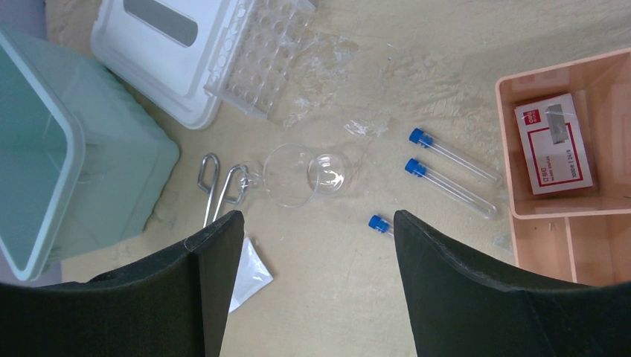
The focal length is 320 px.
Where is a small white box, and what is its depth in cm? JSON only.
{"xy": [553, 145], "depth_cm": 23.6}
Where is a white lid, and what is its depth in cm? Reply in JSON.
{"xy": [149, 44], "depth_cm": 44.3}
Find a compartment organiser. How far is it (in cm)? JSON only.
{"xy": [543, 246], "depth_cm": 24.6}
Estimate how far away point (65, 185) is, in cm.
31.0
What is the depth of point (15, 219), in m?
0.404
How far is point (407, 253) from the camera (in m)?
0.126
